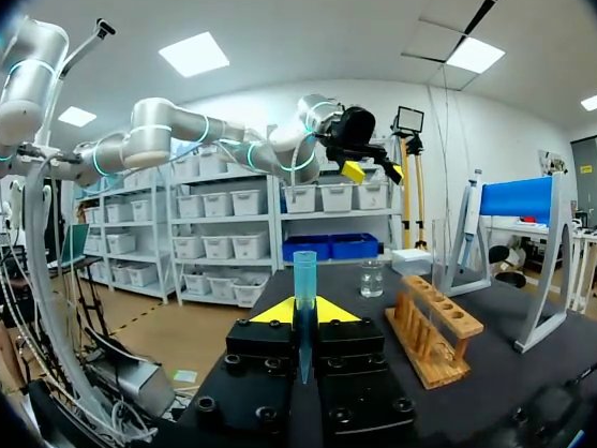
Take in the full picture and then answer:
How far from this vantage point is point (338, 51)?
6.100ft

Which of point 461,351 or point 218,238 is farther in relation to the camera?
point 218,238

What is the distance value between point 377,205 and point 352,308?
61.54 inches

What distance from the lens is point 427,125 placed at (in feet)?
7.65

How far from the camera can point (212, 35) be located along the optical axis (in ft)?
4.76

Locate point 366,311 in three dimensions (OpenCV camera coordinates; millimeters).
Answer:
(149, 196, 463)

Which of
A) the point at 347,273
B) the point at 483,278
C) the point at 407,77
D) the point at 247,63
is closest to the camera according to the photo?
the point at 483,278

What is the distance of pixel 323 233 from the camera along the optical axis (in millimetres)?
2555

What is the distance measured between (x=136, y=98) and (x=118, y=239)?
1.95 metres

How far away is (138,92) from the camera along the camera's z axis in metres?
2.07

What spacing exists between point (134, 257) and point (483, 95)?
5.43 m

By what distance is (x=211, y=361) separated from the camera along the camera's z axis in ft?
4.17

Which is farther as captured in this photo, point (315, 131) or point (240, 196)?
point (240, 196)

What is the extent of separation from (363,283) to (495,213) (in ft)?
1.19

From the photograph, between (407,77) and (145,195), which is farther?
(145,195)

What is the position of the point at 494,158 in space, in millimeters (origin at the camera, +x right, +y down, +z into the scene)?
(2820, -929, 2236)

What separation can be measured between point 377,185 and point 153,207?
90.34 inches

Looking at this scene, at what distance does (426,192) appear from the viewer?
7.802 ft

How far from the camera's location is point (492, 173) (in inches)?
88.77

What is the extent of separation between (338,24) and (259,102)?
1414 mm

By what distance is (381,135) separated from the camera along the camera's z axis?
2404 millimetres

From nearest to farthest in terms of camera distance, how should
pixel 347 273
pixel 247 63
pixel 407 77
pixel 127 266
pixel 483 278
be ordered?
1. pixel 483 278
2. pixel 347 273
3. pixel 247 63
4. pixel 407 77
5. pixel 127 266

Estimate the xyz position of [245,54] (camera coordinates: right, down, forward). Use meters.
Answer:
(-0.572, -1.769, 1.835)
